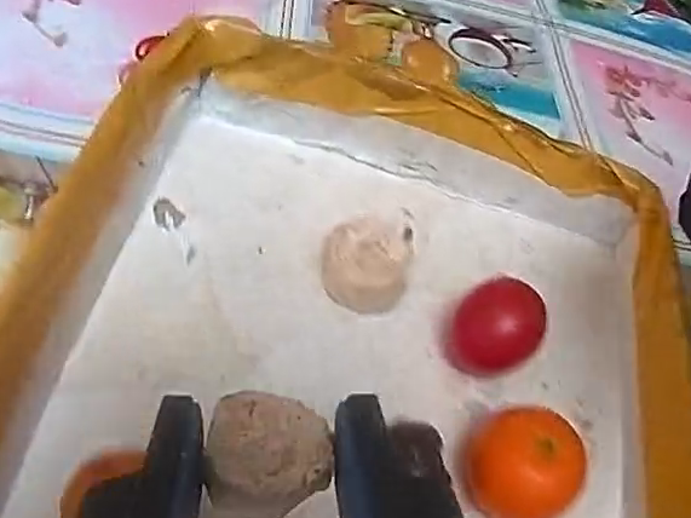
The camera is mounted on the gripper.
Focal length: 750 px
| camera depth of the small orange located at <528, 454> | 19 centimetres |
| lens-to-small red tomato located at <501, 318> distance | 22 centimetres |
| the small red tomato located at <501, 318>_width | 3 centimetres |
